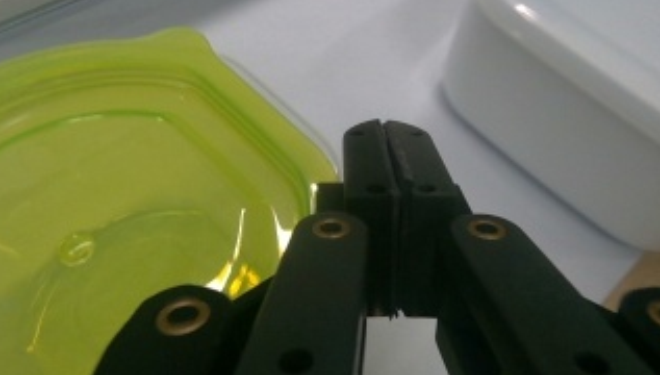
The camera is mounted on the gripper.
In this image, the depth of the white lidded plastic container near [629, 78] is roughly 12 cm.
The segment joining the translucent green lid near [88, 234] and the white lidded plastic container near [629, 78] has a length of 17 cm.
Checking the translucent green lid near [88, 234] against the spot at [461, 169], the farther from the camera turns out to be the spot at [461, 169].
From the viewpoint of this photo, the spot at [375, 140] is 11 cm away.
The spot at [540, 328] sits 5 cm from the camera.
Of the spot at [519, 117] and the spot at [186, 309], the one with the larger depth is the spot at [519, 117].
Going straight from the spot at [225, 169] to the spot at [519, 117] covers 11 cm.
